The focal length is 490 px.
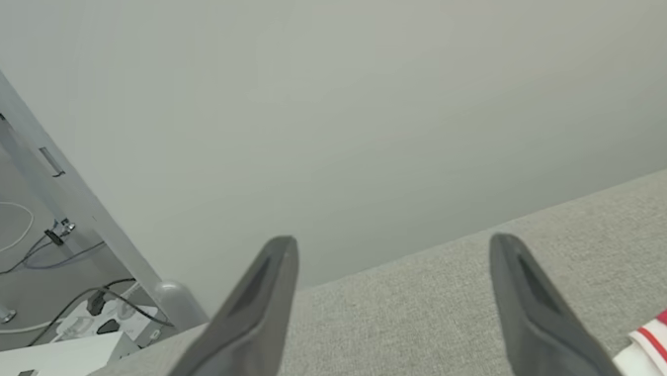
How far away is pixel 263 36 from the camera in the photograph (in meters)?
0.465

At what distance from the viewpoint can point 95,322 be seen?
0.978 m

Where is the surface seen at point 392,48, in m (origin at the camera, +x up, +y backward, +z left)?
(0.136, -0.476, -0.059)

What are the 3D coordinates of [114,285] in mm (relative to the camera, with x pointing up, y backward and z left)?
(-219, -1106, 489)

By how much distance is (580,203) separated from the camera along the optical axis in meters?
0.348

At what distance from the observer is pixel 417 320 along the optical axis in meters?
0.290

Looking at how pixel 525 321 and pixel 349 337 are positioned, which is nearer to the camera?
pixel 525 321

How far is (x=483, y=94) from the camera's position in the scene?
0.505 m

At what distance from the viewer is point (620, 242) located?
11.19 inches

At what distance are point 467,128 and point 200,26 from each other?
28.9cm

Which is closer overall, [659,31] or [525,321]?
[525,321]

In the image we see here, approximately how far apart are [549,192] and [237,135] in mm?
375

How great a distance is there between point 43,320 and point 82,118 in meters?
0.808

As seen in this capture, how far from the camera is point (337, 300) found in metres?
0.338

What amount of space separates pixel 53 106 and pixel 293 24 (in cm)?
24.9

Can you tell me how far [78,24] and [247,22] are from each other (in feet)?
0.487

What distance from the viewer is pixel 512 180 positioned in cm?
56.2

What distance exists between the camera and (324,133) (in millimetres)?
522

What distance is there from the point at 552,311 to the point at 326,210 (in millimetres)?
502

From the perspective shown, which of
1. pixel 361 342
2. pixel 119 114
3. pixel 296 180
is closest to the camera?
pixel 361 342

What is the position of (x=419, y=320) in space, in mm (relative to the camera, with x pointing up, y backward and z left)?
(-81, -289, -53)

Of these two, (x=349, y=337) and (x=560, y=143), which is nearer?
(x=349, y=337)

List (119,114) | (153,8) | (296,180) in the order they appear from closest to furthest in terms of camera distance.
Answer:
(153,8) < (119,114) < (296,180)
